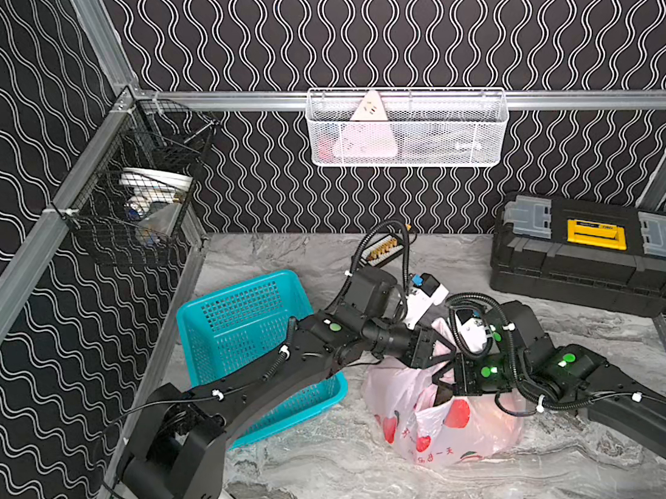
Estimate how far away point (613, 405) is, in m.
0.530
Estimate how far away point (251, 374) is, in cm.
51.5
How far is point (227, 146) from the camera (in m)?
1.065
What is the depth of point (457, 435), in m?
0.788
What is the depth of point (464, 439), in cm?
77.3
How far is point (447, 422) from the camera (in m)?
0.791
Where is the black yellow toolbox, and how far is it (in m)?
(647, 253), 0.955 m
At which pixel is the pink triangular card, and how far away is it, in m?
(354, 140), 0.889 m
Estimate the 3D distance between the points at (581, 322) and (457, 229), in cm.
40.9
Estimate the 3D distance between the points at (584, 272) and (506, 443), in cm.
41.2
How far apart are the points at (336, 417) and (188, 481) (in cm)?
49.1
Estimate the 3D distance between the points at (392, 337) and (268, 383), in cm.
23.1
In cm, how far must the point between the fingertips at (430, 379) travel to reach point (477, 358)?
12.2
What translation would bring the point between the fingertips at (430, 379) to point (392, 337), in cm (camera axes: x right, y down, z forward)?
-6.7, -8.5, -9.7
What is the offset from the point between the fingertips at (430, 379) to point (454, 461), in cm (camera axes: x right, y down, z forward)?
4.3, 14.8, 1.2
